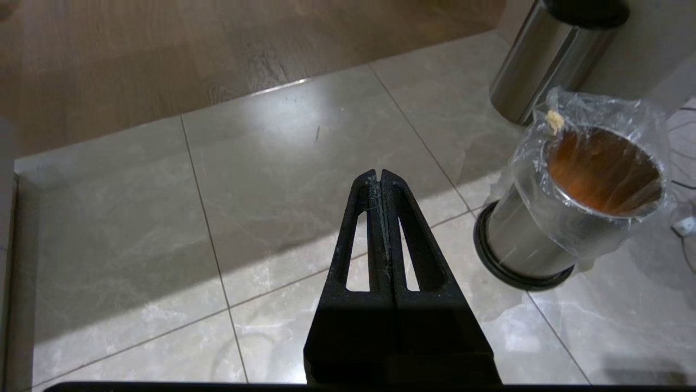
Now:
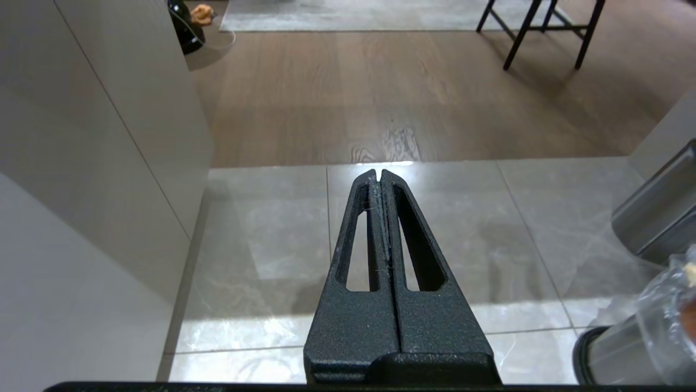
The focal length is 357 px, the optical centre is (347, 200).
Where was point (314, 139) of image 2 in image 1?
[159, 88]
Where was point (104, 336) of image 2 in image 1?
out of view
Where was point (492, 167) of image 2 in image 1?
[366, 71]
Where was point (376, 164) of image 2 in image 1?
[238, 98]
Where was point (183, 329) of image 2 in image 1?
[36, 355]
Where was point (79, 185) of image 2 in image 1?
out of view
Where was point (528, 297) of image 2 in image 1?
[424, 195]
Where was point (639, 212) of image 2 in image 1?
[510, 79]
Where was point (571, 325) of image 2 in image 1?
[468, 209]
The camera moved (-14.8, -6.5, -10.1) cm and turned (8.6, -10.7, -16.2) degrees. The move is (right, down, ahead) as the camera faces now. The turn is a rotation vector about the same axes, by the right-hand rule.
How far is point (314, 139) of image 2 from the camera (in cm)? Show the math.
In image 1: (159, 88)
Lens distortion: small
Without the rotation = (159, 88) rotated by (-8.6, 10.7, 16.2) degrees = (269, 116)
Disparity in x = 269 − 314 = -45 px
Pixels from centre = 269 − 347 = -78 px
Depth = (focal length × move right − pixels from centre × move ahead) ÷ disparity = (357 × (-14.8) − (-78) × (-10.1)) ÷ (-45) = (-5283.6 − 787.8) ÷ (-45) = -6071.4 ÷ (-45) = 134.9 cm
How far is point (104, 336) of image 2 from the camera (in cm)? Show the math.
In image 1: out of view, so can't triangulate
Depth by eye ≈ 54.1 cm
